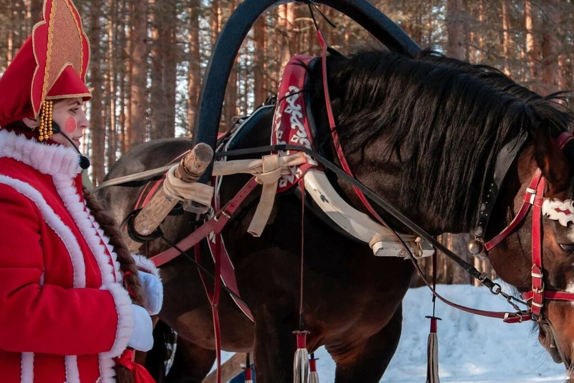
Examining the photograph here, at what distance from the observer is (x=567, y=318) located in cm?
223

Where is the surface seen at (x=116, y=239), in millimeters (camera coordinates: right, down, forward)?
(-419, 118, 1952)

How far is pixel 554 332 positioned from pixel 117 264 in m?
1.29

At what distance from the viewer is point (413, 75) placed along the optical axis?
2682 mm

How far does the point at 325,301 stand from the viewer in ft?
8.99

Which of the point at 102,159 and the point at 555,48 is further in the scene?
the point at 102,159

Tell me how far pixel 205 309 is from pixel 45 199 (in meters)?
1.69

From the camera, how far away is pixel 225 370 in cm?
443

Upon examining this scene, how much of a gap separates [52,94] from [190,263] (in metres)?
1.60

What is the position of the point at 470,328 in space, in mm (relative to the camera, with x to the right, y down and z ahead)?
(2213, 1645, 9253)

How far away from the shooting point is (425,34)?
14.5 meters

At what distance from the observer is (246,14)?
3024mm

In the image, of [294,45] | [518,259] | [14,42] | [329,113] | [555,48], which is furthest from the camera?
[14,42]

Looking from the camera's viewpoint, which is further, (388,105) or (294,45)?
(294,45)

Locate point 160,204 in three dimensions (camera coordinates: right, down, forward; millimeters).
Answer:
(-466, 47, 2911)

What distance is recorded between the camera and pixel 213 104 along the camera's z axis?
9.78ft

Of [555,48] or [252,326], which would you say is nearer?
[252,326]

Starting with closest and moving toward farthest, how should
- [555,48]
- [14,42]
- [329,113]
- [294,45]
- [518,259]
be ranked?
[518,259] → [329,113] → [555,48] → [294,45] → [14,42]

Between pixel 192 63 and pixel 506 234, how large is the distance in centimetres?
1645

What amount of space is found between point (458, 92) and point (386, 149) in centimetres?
31

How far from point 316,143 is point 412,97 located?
15.5 inches

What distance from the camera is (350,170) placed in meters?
2.73

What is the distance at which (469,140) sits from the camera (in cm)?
247
